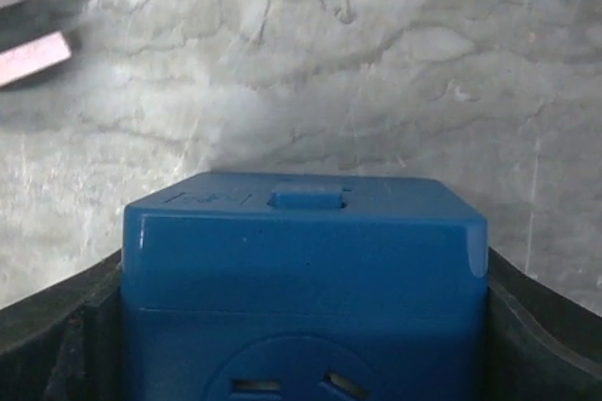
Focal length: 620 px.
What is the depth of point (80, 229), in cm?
15.9
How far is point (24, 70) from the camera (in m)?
0.138
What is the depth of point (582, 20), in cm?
14.2
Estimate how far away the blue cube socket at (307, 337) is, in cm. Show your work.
Actual size: about 5.5 cm
Edges: (126, 337), (482, 337)
Apparent size = 482 - 126 = 356 px
Distance = focal length * actual size / apparent size = 620 * 5.5 / 356 = 9.6 cm
